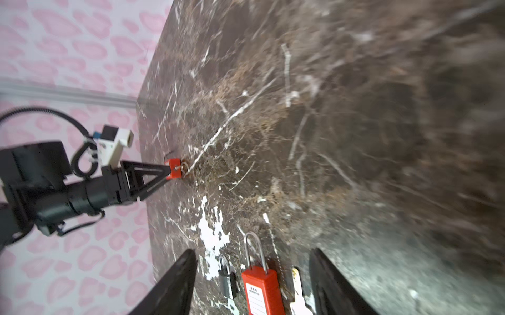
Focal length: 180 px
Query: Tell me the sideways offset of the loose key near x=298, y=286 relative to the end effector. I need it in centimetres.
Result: Right: 4.6cm
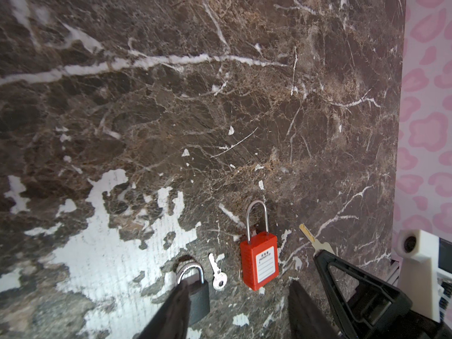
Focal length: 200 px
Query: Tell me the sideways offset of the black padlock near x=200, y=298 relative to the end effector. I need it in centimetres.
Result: Left: 3.2cm
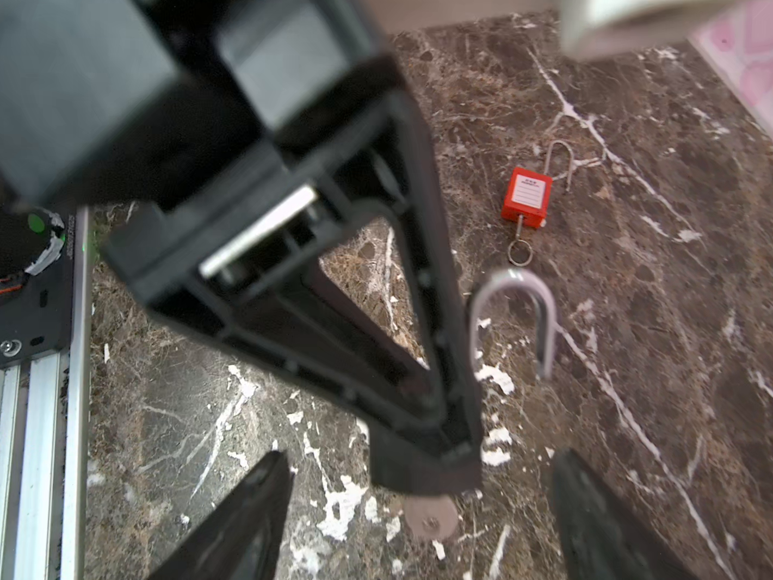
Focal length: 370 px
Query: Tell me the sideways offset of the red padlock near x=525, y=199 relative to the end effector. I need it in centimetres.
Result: Right: 10.4cm
